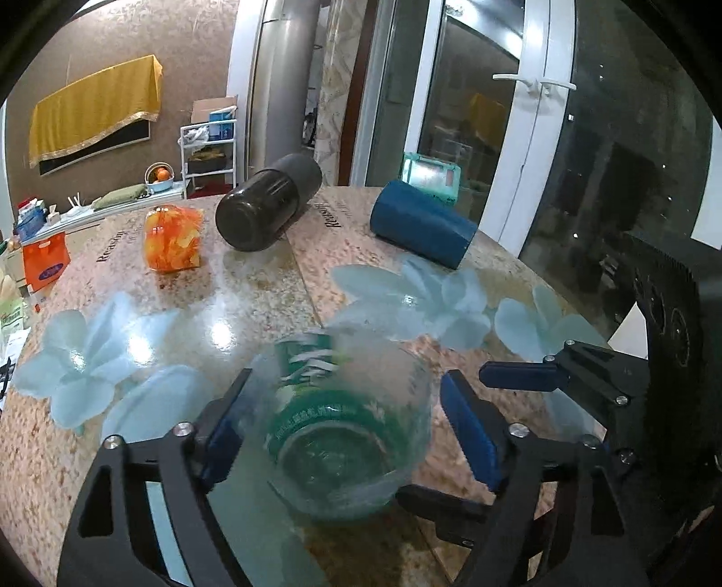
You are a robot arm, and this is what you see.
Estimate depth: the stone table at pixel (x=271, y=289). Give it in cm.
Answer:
About 23.6 centimeters
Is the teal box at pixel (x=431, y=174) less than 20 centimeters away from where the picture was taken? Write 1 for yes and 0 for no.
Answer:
0
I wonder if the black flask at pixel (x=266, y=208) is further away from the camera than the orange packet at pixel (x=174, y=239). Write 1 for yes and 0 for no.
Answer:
1
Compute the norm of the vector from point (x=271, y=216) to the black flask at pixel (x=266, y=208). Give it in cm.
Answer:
About 1.1 centimeters
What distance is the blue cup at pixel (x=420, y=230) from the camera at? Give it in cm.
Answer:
About 29.5 centimeters
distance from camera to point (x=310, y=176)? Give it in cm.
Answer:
About 34.0 centimeters
